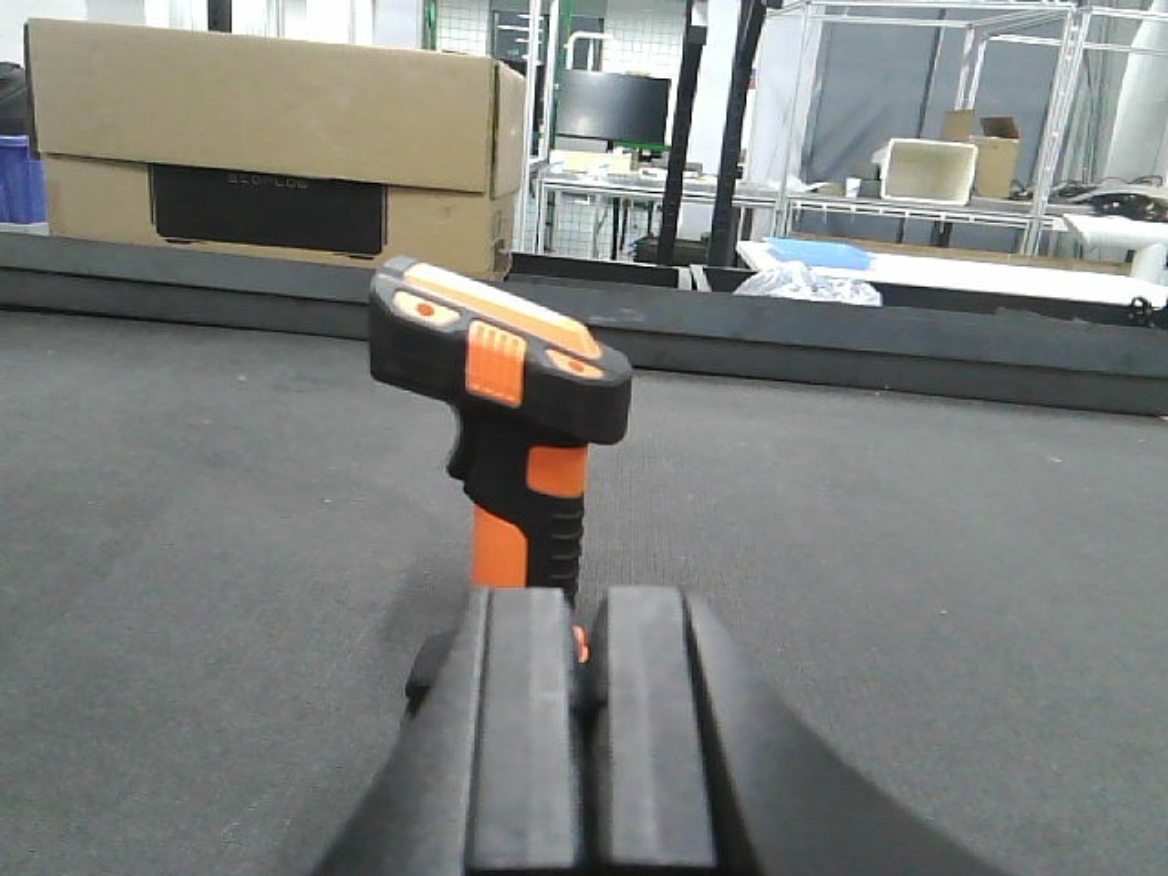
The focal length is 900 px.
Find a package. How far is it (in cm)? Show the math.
Location: (185, 137)
Endpoints: (260, 253), (280, 41)
Size in the image = √((280 - 260)² + (253 - 41)²) = 213 px
True size ≈ 21.3 cm
Depth = focal length × true size / size in the image = 900 × 21.3 / 213 = 90.0 cm
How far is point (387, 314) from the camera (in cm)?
31.8
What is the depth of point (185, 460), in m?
0.614
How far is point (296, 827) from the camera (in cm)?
31.7
